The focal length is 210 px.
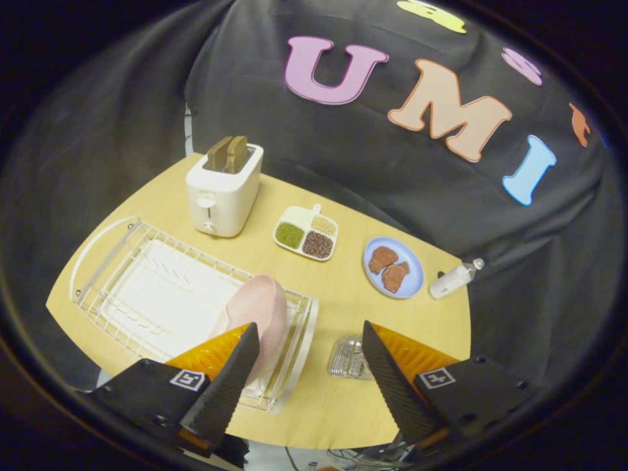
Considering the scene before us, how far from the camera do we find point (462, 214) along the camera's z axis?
650 mm

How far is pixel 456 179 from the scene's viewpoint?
58.6 cm

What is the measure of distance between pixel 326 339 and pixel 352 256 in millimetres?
251

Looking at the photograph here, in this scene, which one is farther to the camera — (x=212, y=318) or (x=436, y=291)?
(x=436, y=291)

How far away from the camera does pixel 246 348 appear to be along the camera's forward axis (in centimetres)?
10.6

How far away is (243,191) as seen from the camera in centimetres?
40.0

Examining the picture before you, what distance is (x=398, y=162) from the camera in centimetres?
63.7

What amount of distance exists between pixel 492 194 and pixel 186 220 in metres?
0.96

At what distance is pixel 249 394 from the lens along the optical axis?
0.843 ft

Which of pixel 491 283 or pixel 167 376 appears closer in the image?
pixel 167 376

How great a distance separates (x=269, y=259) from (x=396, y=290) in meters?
0.32

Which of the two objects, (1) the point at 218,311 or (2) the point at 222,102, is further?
(2) the point at 222,102

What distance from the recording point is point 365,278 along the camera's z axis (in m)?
0.51

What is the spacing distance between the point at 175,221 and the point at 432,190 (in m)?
0.80

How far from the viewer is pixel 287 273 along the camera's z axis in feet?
1.52

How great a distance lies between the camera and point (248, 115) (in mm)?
619

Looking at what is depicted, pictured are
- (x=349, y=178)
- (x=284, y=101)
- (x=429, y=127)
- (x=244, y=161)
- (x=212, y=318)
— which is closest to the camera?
(x=212, y=318)

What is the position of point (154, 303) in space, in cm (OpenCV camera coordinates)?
(-31.5, 14.9, 31.3)

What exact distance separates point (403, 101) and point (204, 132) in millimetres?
739

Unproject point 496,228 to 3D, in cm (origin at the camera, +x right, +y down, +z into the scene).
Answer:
(70.5, -4.1, 60.1)

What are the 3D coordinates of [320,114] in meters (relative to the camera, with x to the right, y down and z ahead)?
(0.021, -0.449, 0.585)

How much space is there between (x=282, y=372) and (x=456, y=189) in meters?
0.78

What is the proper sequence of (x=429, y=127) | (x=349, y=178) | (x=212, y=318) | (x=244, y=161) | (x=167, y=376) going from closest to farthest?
1. (x=167, y=376)
2. (x=212, y=318)
3. (x=244, y=161)
4. (x=429, y=127)
5. (x=349, y=178)
